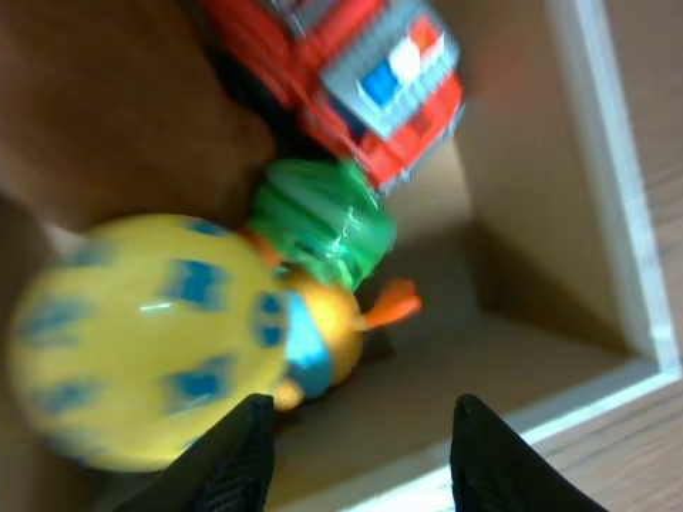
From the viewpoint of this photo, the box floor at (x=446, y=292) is 226 millimetres away.
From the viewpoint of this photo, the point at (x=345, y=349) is 167 millimetres away.
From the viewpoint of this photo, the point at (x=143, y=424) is 115 millimetres away.
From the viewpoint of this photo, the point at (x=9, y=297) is 146 millimetres away.
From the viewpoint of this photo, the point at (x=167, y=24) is 127 millimetres away.
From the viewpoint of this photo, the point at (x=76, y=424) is 114 millimetres away.
